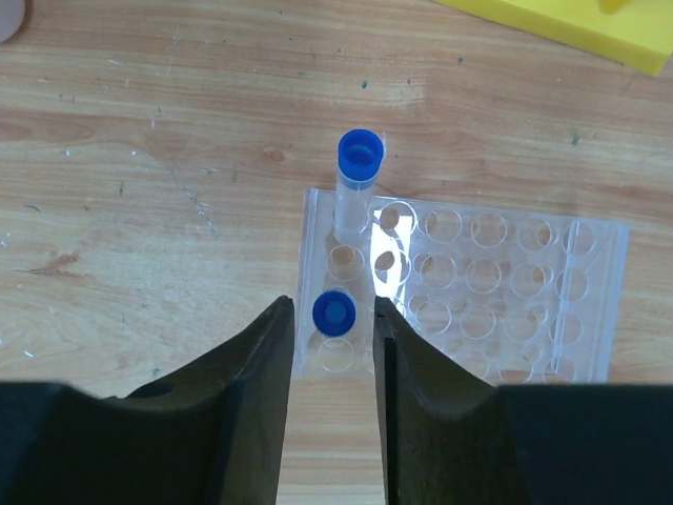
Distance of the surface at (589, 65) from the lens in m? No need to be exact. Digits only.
0.21

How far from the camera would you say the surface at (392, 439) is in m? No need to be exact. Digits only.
0.09

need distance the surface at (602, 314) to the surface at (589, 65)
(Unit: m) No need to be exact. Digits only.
0.12

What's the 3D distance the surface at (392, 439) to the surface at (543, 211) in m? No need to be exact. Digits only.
0.16

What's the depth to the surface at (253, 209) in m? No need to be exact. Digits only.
0.21

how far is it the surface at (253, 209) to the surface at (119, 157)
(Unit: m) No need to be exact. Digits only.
0.06

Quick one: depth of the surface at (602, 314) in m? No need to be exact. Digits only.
0.22

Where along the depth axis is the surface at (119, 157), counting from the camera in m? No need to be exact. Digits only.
0.21

